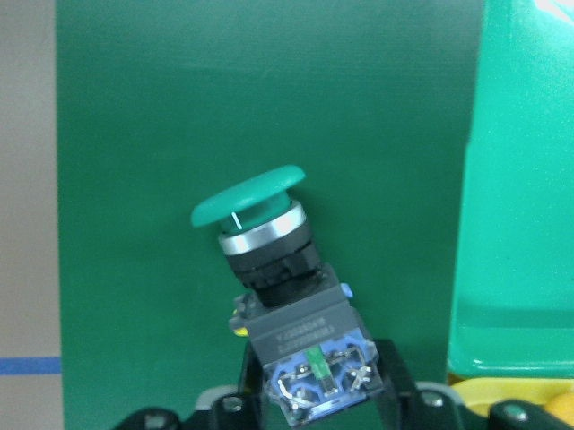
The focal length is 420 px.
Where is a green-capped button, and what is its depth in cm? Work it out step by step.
Position in the image: (256, 201)
Edges: (241, 183), (259, 224)
Span in pixels = √((259 − 241)² + (224 − 183)²) = 45 px
True span ≈ 1.5 cm
Depth = focal length × true span / span in pixels = 420 × 1.5 / 45 = 14.0 cm
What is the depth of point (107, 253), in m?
0.15
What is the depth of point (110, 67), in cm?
14.4
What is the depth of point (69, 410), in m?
0.16
